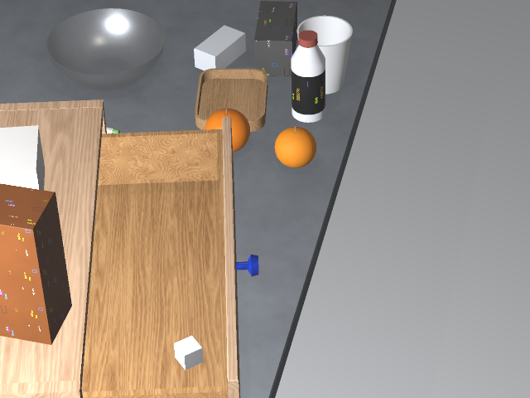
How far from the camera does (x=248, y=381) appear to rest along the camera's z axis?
1.995 metres

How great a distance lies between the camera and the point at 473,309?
9.905 ft

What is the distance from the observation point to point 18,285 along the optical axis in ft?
5.382

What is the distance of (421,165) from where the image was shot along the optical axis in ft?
11.064

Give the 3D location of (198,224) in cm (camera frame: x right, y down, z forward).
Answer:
(-8.9, 3.4, 202.3)

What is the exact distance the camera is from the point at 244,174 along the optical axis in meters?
2.326

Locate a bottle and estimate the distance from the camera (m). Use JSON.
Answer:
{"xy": [308, 79], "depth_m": 2.368}

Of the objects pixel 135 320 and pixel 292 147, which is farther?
pixel 292 147

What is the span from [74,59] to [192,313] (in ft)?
2.592

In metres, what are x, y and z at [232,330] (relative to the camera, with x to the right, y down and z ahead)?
(-0.037, 0.149, 1.726)

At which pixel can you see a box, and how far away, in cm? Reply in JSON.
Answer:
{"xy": [219, 49], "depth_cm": 251.9}

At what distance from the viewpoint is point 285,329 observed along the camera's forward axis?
206.7 cm

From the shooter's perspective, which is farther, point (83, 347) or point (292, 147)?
point (292, 147)

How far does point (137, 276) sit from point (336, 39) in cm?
70.5

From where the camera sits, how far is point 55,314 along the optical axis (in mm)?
1687

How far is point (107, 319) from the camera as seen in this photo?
1.889 metres

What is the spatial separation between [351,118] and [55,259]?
871 millimetres

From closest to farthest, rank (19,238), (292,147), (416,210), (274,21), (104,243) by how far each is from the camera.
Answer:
(19,238) → (104,243) → (292,147) → (274,21) → (416,210)

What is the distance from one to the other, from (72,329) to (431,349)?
135.1cm
